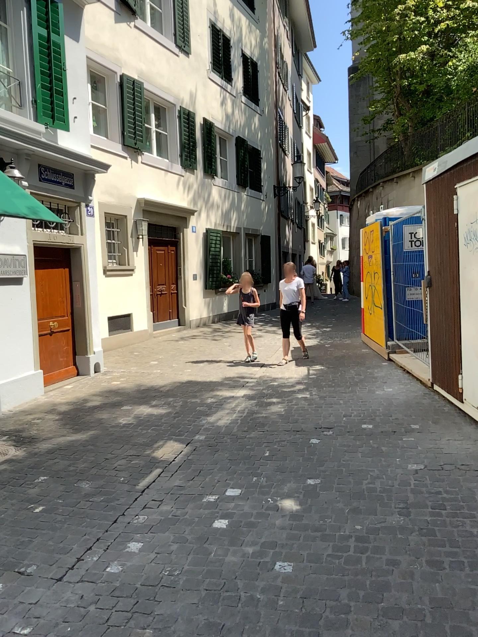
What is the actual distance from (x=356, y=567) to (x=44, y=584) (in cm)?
159

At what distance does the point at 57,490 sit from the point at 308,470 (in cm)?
184

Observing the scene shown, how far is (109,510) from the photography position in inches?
138

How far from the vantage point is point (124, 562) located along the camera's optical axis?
287 centimetres

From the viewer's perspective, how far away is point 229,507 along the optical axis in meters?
3.44

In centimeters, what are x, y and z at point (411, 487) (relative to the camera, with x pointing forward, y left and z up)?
(357, -115, -115)

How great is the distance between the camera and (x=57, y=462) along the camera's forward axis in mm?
4340

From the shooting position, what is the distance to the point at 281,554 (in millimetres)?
2850

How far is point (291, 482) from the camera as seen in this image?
377 cm

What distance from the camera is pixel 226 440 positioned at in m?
4.77

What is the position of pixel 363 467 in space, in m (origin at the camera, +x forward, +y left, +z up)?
(3.94, -0.92, -1.12)

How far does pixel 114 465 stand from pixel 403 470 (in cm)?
223

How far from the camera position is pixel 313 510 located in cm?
333

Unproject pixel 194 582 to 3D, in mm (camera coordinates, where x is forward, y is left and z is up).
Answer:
(2652, 228, -1326)

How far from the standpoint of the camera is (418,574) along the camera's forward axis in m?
2.59
